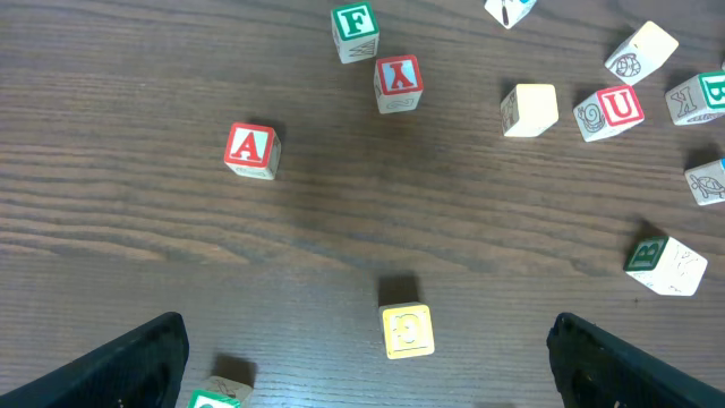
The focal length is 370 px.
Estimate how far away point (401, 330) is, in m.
0.23
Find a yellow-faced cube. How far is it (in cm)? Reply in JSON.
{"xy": [406, 323], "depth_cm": 23.2}
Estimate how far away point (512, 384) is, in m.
0.26
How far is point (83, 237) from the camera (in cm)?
26.1
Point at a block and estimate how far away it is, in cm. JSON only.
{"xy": [642, 52], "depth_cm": 28.2}
